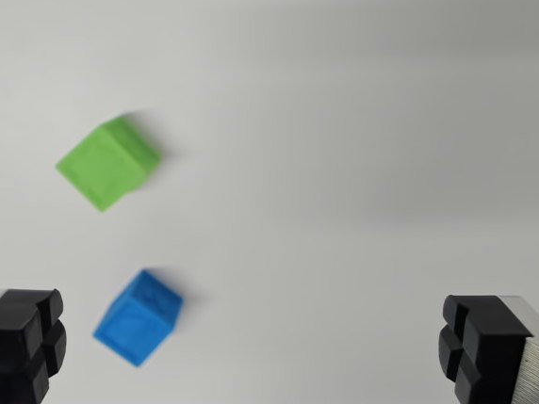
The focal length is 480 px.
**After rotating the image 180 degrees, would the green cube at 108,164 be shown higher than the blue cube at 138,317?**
no

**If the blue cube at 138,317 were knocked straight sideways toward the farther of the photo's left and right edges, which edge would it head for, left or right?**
right

